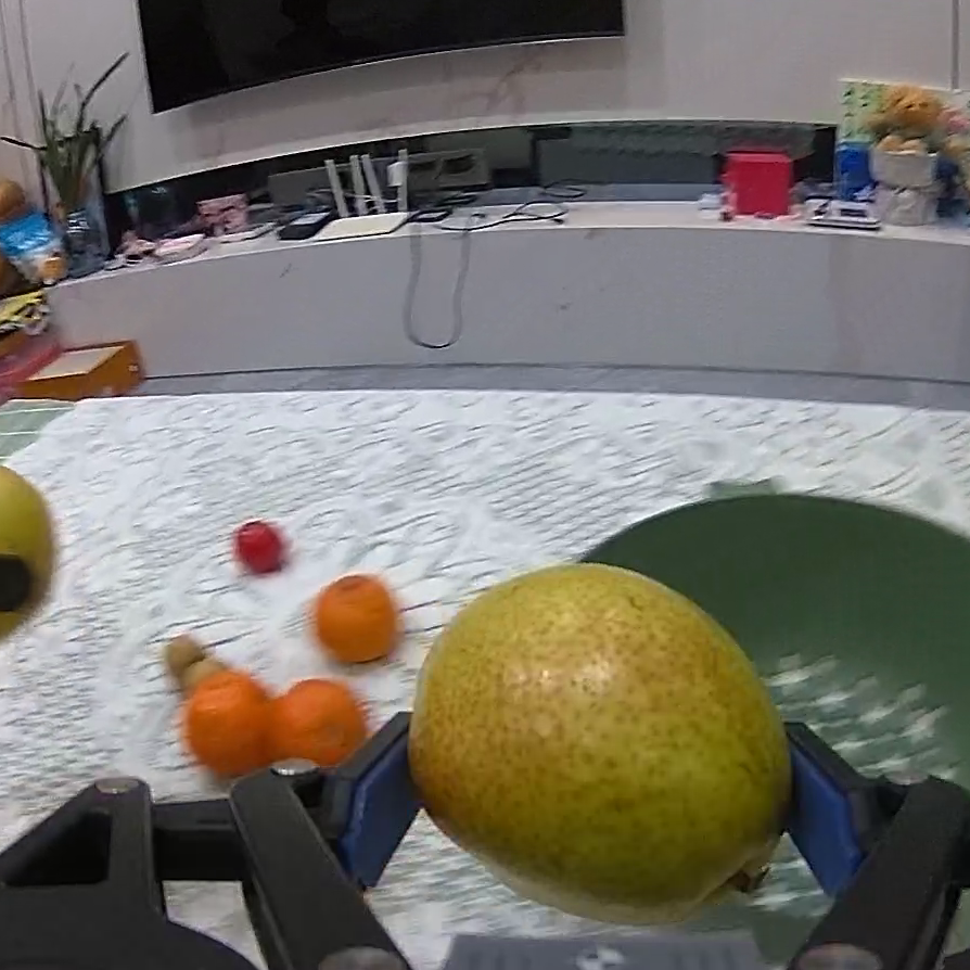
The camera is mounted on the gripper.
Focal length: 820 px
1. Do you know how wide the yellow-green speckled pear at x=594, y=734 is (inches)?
2.4
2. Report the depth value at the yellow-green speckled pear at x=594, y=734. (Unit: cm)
10.7
